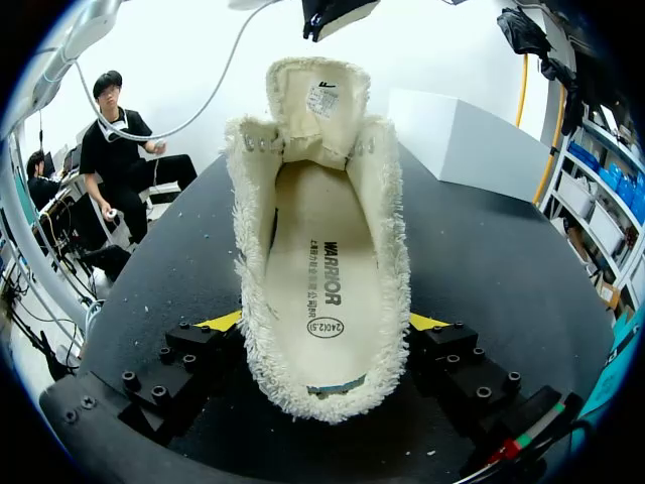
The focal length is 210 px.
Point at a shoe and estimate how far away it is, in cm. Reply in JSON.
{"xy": [324, 264], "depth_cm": 12.6}
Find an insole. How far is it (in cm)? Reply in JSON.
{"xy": [339, 332], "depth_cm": 9.3}
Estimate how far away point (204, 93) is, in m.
1.122
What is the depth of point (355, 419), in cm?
7.7
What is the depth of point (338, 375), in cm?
7.6
